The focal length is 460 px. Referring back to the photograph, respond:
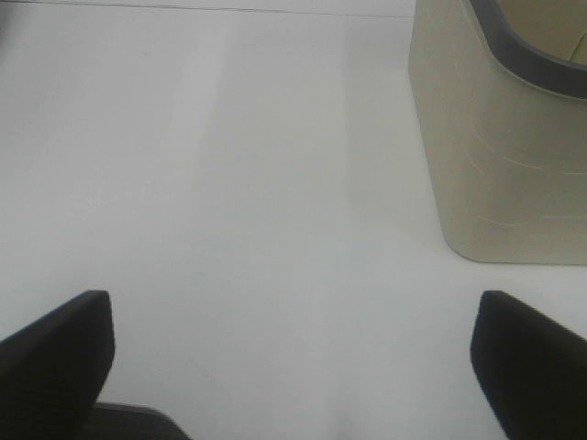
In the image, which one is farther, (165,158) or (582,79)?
(165,158)

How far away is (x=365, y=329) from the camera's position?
0.371 metres

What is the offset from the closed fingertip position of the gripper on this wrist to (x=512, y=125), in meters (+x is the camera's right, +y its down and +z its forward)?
(0.135, -0.080, 0.165)

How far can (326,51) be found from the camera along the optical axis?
60.9 cm

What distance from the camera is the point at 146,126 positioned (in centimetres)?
52.5

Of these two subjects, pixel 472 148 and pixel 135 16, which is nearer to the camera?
pixel 472 148

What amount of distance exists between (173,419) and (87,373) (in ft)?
0.844

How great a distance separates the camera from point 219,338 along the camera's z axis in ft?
1.211

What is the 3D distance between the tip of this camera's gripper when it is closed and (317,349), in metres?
0.256

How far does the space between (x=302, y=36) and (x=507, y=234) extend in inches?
15.80

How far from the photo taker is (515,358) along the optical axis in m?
0.102

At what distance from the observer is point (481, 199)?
0.347m

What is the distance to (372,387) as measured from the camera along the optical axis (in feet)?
1.127

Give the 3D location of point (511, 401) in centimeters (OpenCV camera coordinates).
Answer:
(4.9, 4.4, 10.4)

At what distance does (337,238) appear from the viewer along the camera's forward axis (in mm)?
427

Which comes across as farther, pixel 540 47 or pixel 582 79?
pixel 540 47

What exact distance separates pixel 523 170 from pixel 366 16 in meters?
0.434

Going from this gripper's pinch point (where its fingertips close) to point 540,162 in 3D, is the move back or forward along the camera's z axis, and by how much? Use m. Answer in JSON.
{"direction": "forward", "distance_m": 0.177}

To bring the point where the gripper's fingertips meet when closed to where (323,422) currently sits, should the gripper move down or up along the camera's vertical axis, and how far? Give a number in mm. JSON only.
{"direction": "down", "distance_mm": 124}

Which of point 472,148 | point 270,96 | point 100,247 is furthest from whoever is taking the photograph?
point 270,96

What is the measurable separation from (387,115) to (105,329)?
18.22 inches

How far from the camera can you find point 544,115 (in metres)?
0.267

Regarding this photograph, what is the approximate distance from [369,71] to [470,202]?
28.0 centimetres

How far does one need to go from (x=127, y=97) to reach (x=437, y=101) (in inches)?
14.16

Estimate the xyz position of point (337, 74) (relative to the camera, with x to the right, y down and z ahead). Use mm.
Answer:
(56, -163, 579)

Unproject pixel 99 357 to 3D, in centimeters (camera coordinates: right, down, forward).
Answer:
(-4.7, 3.7, 11.2)

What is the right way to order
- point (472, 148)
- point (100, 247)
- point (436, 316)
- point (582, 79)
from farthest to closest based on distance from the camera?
point (100, 247) > point (436, 316) > point (472, 148) > point (582, 79)
